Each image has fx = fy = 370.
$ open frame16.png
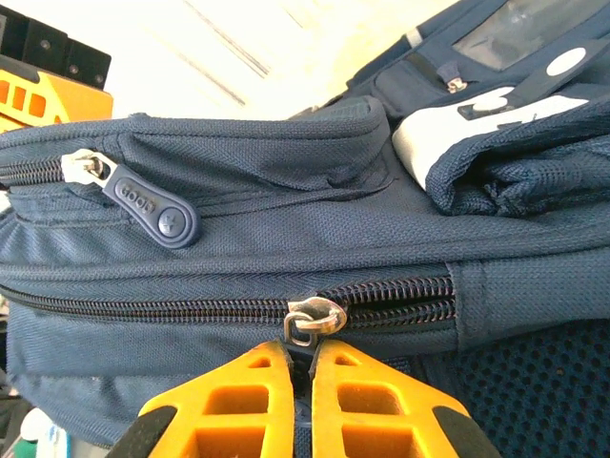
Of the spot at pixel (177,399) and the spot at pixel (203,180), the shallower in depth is the spot at pixel (177,399).
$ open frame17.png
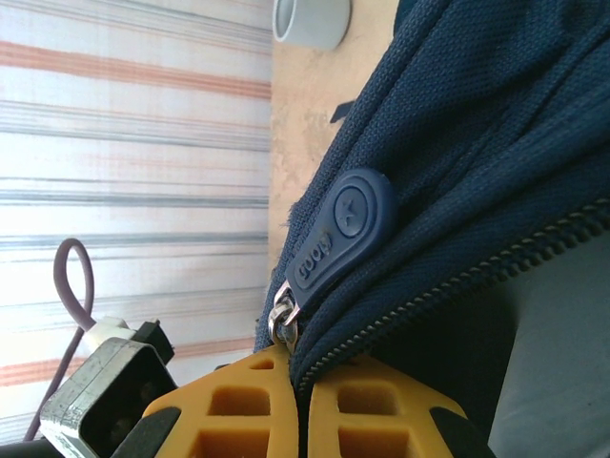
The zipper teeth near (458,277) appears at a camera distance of 5.9 cm.
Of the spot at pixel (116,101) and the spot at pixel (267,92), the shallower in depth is the spot at pixel (116,101).
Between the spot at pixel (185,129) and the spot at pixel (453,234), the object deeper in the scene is the spot at pixel (185,129).
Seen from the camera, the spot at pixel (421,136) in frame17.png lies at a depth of 6.5 cm.
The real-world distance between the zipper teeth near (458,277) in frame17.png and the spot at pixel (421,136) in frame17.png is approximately 2.5 cm.
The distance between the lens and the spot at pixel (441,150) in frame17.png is 6.6 cm.
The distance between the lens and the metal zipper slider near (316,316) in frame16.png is 9.6 cm.
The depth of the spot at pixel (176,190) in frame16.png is 11.5 cm.
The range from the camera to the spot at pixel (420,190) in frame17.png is 6.7 cm.
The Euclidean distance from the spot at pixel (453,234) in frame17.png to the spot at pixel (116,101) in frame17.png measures 70.6 cm.
